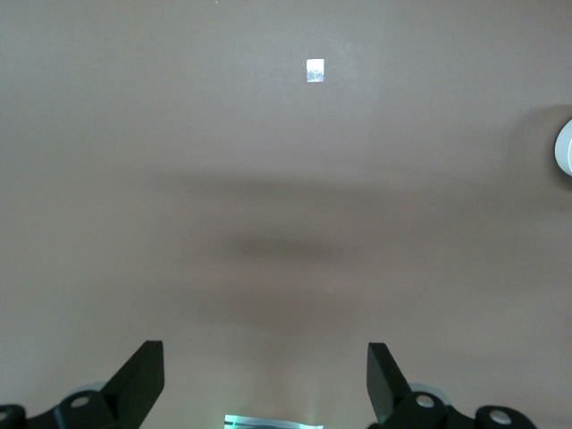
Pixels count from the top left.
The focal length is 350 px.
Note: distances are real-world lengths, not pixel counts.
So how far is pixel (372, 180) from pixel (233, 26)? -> 298 mm
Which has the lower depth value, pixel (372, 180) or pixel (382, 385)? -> pixel (382, 385)
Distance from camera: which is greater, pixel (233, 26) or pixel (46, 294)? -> pixel (46, 294)
